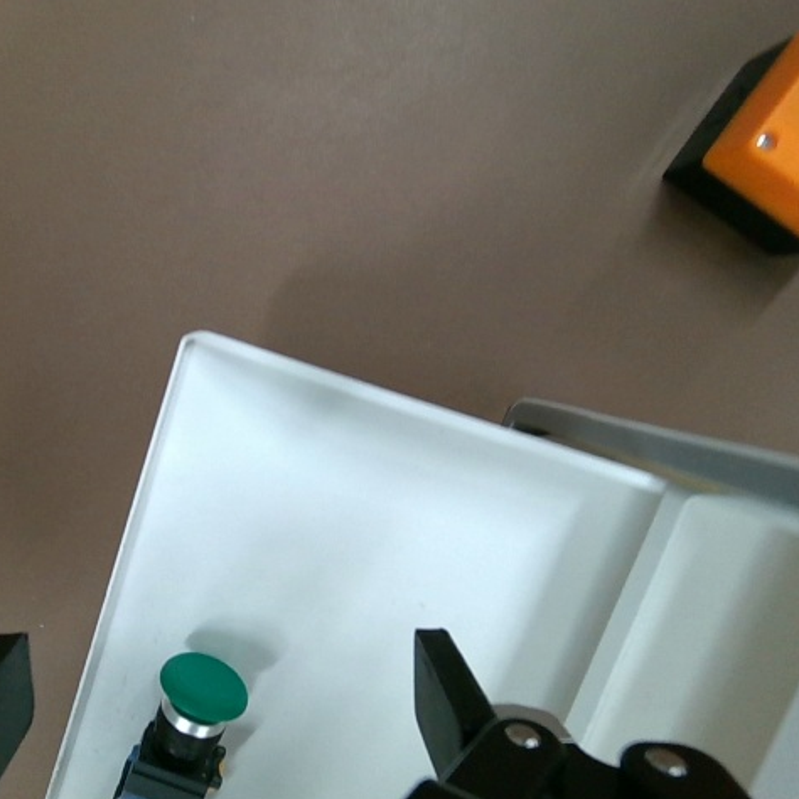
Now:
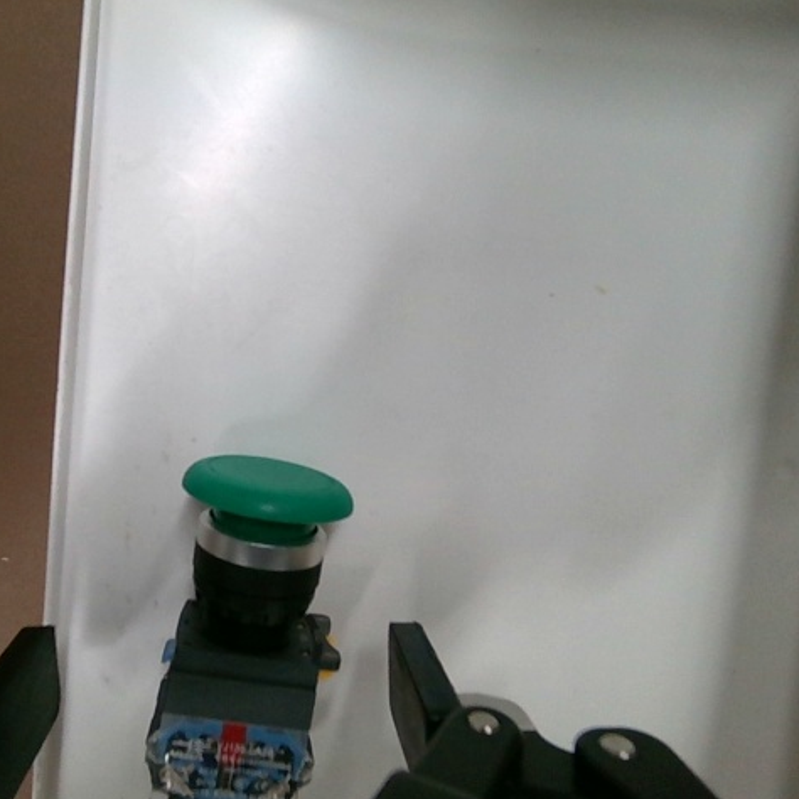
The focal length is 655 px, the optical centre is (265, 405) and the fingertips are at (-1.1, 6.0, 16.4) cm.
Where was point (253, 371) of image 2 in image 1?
[215, 607]
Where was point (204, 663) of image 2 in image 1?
[150, 771]
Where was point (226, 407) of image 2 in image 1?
[195, 622]
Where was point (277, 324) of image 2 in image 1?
[234, 586]
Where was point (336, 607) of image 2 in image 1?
[231, 744]
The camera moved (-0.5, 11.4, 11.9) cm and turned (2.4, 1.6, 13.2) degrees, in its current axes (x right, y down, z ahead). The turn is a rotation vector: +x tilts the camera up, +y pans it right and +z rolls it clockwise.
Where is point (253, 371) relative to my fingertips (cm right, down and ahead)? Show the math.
In image 1: (215, 607)
Lens distortion: small
Without the rotation = (215, 607) rotated by (-2.4, -1.6, -13.2) degrees = (247, 646)
Disparity in y = 646 - 371 = 275 px
Pixels from centre = 646 - 405 = 241 px
Depth = (focal length * move down - pixels from centre * move ahead) / disparity = (655 * 11.4 - 241 * 11.9) / 275 = (7467 - 2867.9) / 275 = 4599.1 / 275 = 16.7 cm
Right of the camera = (x - centre x) * depth / focal length = (253 - 265) * 16.7 / 655 = -0.3 cm
Down from the camera = (y - centre y) * depth / focal length = (371 - 405) * 16.7 / 655 = -0.9 cm
Offset = (right, down, depth) - fingertips = (-0.3, -0.9, 16.7) - (-1.1, 6.0, 16.4) = (0.8, -6.9, 0.3) cm
Between the fingers? no
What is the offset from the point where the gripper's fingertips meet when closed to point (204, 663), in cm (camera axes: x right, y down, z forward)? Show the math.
In image 1: (150, 771)
Lens distortion: small
Without the rotation = (150, 771) rotated by (-2.4, -1.6, -13.2) degrees = (221, 828)
Disparity in y = 828 - 663 = 165 px
Pixels from centre = 828 - 405 = 423 px
Depth = (focal length * move down - pixels from centre * move ahead) / disparity = (655 * 11.4 - 423 * 11.9) / 165 = (7467 - 5033.7) / 165 = 2433.3 / 165 = 14.7 cm
Right of the camera = (x - centre x) * depth / focal length = (204 - 265) * 14.7 / 655 = -1.4 cm
Down from the camera = (y - centre y) * depth / focal length = (663 - 405) * 14.7 / 655 = 5.8 cm
Offset = (right, down, depth) - fingertips = (-1.4, 5.8, 14.7) - (-1.1, 6.0, 16.4) = (-0.3, -0.2, -1.7) cm
Between the fingers? yes
